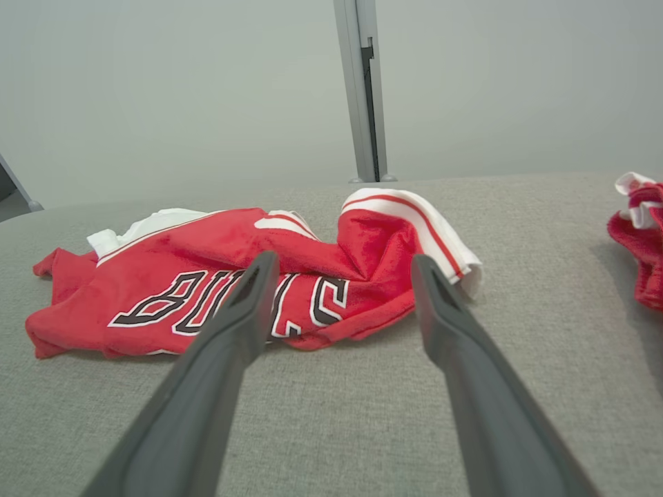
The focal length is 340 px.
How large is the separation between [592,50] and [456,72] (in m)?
0.218

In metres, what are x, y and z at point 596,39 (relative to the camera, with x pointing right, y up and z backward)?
(0.427, 0.338, -0.500)

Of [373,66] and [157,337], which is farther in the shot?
[373,66]

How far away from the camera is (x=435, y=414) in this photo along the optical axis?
0.167 meters

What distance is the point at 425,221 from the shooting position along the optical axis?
8.13 inches

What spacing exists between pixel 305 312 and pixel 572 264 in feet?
0.642

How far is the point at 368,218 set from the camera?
0.212 meters

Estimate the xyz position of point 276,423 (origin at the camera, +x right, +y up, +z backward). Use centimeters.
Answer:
(-2.9, -9.2, -17.8)

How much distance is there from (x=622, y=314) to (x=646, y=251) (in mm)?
41

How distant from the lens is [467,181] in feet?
1.262

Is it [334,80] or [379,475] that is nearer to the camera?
[379,475]

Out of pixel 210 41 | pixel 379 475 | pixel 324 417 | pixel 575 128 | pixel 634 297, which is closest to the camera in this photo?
pixel 379 475

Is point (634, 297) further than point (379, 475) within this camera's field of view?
Yes

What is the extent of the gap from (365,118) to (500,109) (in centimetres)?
24.9

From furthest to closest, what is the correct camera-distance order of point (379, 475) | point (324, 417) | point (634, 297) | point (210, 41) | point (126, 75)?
point (126, 75) → point (210, 41) → point (634, 297) → point (324, 417) → point (379, 475)

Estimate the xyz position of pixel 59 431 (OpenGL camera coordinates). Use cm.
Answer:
(-16.0, -10.8, -19.8)

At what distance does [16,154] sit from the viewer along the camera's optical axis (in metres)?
0.898

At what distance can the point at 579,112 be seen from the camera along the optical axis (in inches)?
22.07

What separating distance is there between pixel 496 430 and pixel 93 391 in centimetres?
24.6

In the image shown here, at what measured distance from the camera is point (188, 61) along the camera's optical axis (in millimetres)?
659

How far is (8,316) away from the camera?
30.0 cm

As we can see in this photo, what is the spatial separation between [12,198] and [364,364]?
2.420m

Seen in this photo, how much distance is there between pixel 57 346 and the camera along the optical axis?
242 millimetres
